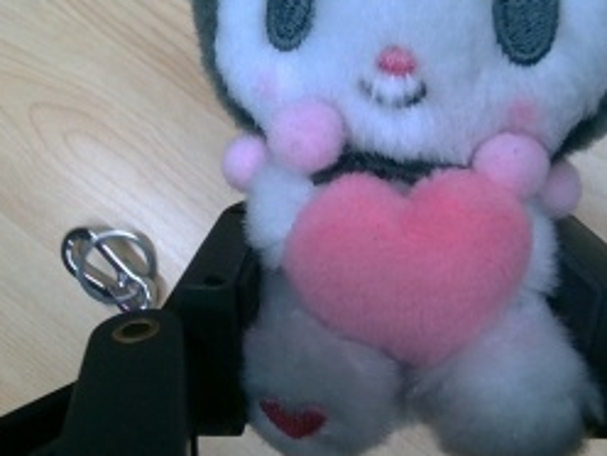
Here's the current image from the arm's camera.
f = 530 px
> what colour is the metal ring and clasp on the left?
The metal ring and clasp are silver.
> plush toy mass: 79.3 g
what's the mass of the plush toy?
The plush toy has a mass of 79.3 g.
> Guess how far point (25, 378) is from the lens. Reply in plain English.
Roughly 24.6 centimeters.
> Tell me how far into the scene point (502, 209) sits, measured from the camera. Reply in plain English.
Its depth is about 5.7 centimeters.
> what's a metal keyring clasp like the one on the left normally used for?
attaching keys or charms to things
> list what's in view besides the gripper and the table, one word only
plushie
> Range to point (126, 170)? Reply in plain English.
Estimated at 23.5 centimeters.
